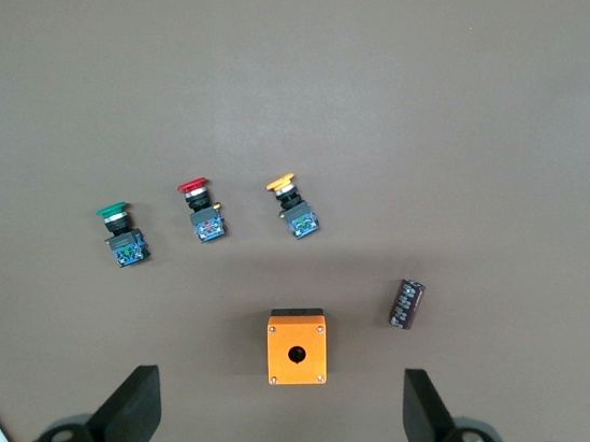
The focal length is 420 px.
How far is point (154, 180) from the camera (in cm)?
54.6
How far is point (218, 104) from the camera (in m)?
0.537
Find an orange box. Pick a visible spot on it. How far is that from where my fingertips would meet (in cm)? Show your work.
Where the fingertips would meet: pixel (285, 379), depth: about 16.4 cm
Orange box: pixel (297, 330), depth: about 51.0 cm
Ahead = object depth - fingertip depth = 51.0 - 16.4 = 34.6 cm
Right of the fingertips: about -0.9 cm
Down from the fingertips: about 6.7 cm
Straight-line distance = sqrt(ahead^2 + right^2 + down^2) = sqrt(34.6^2 + (-0.9)^2 + 6.7^2) = 35.3 cm
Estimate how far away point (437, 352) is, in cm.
58.3
